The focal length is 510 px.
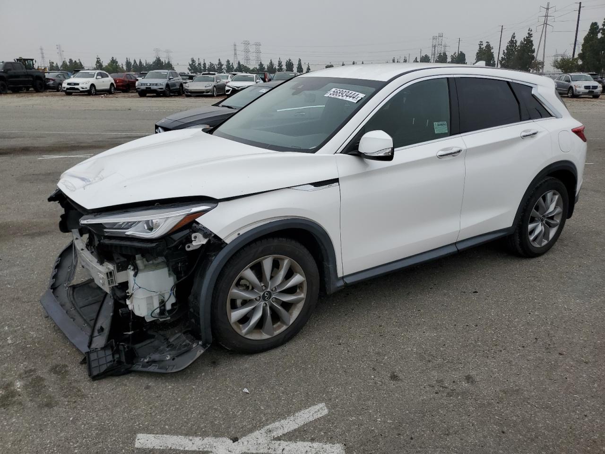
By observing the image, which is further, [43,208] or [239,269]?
[43,208]

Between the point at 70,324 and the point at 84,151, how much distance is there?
7775mm

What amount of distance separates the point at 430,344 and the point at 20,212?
5.13m

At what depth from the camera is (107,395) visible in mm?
2902

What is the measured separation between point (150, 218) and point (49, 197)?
1183mm

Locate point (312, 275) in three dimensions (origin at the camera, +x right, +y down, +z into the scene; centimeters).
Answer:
(6, 32, 338)

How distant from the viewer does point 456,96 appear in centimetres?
408

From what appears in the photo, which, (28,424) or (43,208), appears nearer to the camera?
(28,424)

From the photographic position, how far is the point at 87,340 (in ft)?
10.3

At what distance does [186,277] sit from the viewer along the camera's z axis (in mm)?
3045

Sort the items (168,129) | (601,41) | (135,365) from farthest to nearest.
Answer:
(601,41) → (168,129) → (135,365)

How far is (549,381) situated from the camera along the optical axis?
3066 mm

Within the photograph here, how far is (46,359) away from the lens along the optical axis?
3217mm

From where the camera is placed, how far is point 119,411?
9.11ft

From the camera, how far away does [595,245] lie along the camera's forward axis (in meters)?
5.26

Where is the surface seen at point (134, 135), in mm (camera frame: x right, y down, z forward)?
(-4075, -2224, 12516)

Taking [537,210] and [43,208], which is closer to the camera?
[537,210]

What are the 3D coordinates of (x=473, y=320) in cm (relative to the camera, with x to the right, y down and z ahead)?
(126, 69, 378)

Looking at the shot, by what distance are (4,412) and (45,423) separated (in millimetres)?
268

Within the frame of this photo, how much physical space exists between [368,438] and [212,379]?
1.01 m

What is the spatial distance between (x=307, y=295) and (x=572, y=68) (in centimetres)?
8565

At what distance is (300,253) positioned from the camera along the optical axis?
3.28 metres

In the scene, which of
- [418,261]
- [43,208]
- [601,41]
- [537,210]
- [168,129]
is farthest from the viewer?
[601,41]
